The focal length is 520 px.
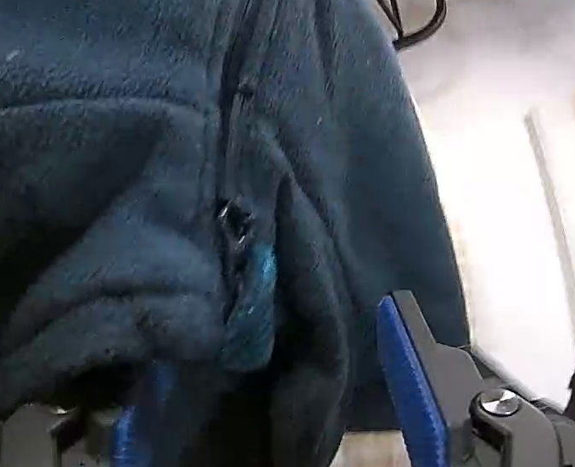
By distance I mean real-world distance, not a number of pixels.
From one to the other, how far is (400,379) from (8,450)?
7.4cm

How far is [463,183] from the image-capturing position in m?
1.388

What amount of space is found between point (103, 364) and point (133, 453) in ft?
0.055

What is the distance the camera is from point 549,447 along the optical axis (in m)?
0.069

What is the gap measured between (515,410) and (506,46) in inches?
65.76

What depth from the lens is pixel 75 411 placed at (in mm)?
79

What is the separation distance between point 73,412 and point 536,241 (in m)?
1.293

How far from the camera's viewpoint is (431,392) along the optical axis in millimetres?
88

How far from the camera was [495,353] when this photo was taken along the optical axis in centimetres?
114.9

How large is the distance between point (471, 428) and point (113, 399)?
6.1cm

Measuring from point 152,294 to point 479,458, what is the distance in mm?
62

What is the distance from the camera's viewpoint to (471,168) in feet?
4.563

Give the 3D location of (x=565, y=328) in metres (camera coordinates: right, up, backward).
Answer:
(0.640, -0.235, -1.069)

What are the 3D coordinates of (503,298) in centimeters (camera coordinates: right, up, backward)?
(52.5, -16.9, -118.9)

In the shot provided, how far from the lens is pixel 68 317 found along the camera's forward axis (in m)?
0.084

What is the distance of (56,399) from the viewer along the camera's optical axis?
0.082 meters

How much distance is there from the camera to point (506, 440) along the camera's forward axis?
7.3 cm

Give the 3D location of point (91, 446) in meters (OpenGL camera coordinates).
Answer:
(-0.031, -0.035, -0.075)
